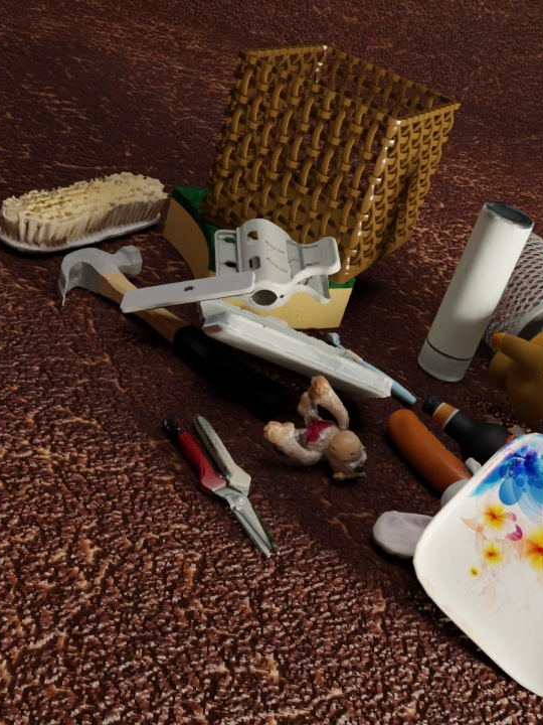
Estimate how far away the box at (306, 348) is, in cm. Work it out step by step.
Opposite edges: (200, 309), (391, 388)
Real span parallel to the image plane: about 23.0 cm
Apparent span = sqrt((391 - 200)^2 + (388 - 309)^2) = 207 px
Focal length: about 920 px
Depth = focal length * real span / apparent span = 920 * 23.0 / 207 = 102.2 cm
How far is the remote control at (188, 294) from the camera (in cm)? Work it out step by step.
Opposite edges: (120, 303), (255, 281)
Real span parallel to the image plane: about 14.9 cm
Apparent span = sqrt((255 - 120)^2 + (303 - 281)^2) = 137 px
Depth = focal length * real span / apparent span = 920 * 14.9 / 137 = 100.1 cm
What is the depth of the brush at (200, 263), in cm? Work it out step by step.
Opposite edges: (166, 211), (341, 318)
Real span parallel to the image plane: about 27.4 cm
Apparent span = sqrt((341 - 166)^2 + (318 - 211)^2) = 205 px
Depth = focal length * real span / apparent span = 920 * 27.4 / 205 = 123.0 cm
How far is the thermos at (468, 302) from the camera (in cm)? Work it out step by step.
Opposite edges: (514, 207), (437, 379)
Real span parallel to the image plane: about 23.5 cm
Apparent span = sqrt((514 - 437)^2 + (379 - 207)^2) = 188 px
Depth = focal length * real span / apparent span = 920 * 23.5 / 188 = 115.0 cm
